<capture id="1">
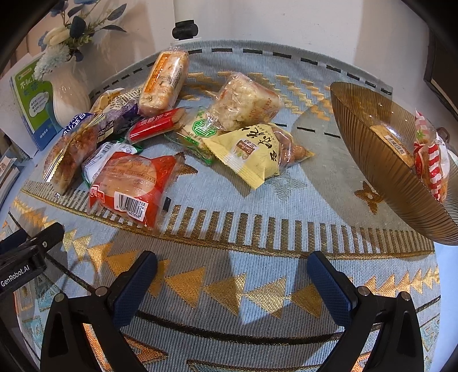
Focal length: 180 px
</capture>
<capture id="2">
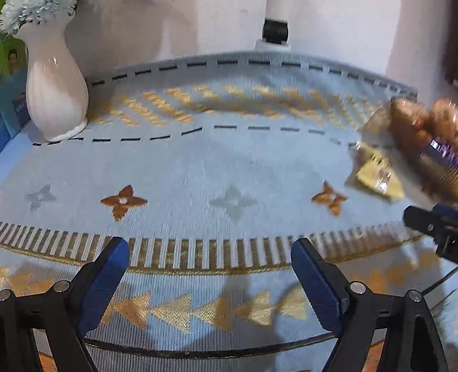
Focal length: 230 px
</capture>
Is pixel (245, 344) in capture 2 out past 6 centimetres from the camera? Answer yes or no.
yes
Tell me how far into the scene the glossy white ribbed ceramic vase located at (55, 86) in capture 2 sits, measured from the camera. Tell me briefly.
Close to 19.4 centimetres.
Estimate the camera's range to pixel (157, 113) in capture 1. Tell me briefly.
Looks like 15.5 centimetres.
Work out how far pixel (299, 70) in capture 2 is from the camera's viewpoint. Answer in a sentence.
Its depth is about 24.8 centimetres.
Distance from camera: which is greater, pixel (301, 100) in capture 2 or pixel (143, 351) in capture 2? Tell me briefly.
Pixel (301, 100) in capture 2.
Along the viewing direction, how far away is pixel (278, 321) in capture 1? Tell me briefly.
Approximately 8.4 centimetres.
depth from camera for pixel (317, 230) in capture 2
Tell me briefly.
18.0 centimetres, roughly.
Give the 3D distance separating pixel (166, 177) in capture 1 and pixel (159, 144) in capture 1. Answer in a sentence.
My estimate is 5.6 centimetres.
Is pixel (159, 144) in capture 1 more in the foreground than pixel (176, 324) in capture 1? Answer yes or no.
no
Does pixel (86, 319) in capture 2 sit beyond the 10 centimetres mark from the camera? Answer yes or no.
no
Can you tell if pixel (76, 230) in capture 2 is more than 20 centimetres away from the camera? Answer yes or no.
no
